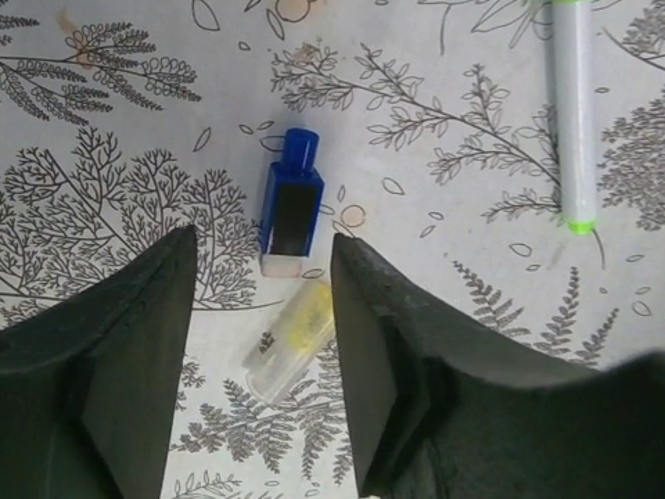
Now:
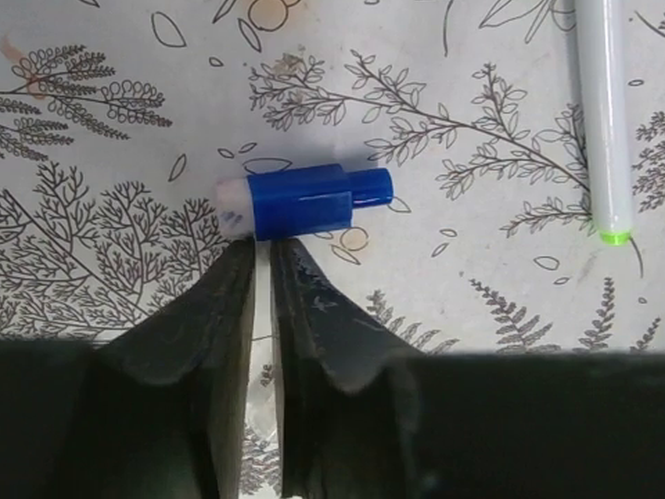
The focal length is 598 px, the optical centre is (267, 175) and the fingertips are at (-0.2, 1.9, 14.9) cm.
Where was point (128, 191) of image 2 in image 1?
[156, 159]
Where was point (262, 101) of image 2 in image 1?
[281, 84]
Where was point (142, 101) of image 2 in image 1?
[176, 77]
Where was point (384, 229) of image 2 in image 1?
[379, 209]
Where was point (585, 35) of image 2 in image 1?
[560, 45]
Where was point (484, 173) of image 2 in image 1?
[469, 163]
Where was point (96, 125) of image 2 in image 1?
[134, 95]
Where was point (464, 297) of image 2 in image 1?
[447, 277]
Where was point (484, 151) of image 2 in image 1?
[470, 143]
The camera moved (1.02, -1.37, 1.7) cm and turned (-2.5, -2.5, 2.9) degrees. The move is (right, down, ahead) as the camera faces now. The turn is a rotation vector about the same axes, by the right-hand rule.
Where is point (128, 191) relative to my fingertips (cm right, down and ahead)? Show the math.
Match in image 1: (156, 159)
Lens distortion: small
Corrected for the turn = (156, 159) rotated by (2.5, 2.5, -2.9) degrees = (181, 138)
Parallax in x = 181 − 128 = 53 px
Pixels from centre = 181 − 267 = -86 px
Depth = (focal length × move right − pixels from centre × move ahead) / parallax = (598 × 1.02 − (-86) × 1.7) / 53 = (609.96 − (-146.2)) / 53 = 756.16 / 53 = 14.3 cm
Right of the camera = (x − centre x) × depth / focal length = (128 − 267) × 14.3 / 598 = -3.3 cm
Down from the camera = (y − centre y) × depth / focal length = (191 − 175) × 14.3 / 598 = 0.4 cm
From the fingertips = (right, down, depth) − fingertips = (-3.3, 0.4, 14.3) − (-0.2, 1.9, 14.9) = (-3.1, -1.5, -0.6) cm
Between the fingers? maybe
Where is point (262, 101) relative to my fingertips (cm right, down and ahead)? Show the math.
Match in image 1: (281, 84)
Lens distortion: small
Corrected for the turn = (281, 84) rotated by (2.5, 2.5, -2.9) degrees = (302, 56)
Parallax in y = 56 − 101 = -45 px
Pixels from centre = 56 − 175 = -119 px
Depth = (focal length × move down − pixels from centre × move ahead) / parallax = (598 × (-1.37) − (-119) × 1.7) / (-45) = (-819.26 − (-202.3)) / (-45) = -616.96 / (-45) = 13.7 cm
Right of the camera = (x − centre x) × depth / focal length = (262 − 267) × 13.7 / 598 = -0.1 cm
Down from the camera = (y − centre y) × depth / focal length = (101 − 175) × 13.7 / 598 = -1.7 cm
From the fingertips = (right, down, depth) − fingertips = (-0.1, -1.7, 13.7) − (-0.2, 1.9, 14.9) = (0.1, -3.6, -1.2) cm
Between the fingers? no
